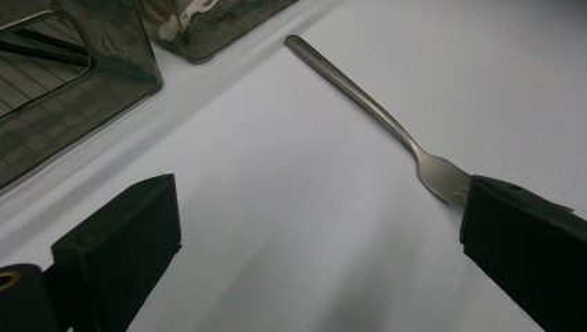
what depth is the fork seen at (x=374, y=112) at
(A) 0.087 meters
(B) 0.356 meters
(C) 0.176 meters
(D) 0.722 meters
C
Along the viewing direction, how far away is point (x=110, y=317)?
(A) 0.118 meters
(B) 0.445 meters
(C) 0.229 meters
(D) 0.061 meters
D
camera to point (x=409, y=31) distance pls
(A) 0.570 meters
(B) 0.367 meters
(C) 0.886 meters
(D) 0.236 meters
D
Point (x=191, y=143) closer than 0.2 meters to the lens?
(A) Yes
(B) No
A
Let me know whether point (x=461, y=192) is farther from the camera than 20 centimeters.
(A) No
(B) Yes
A
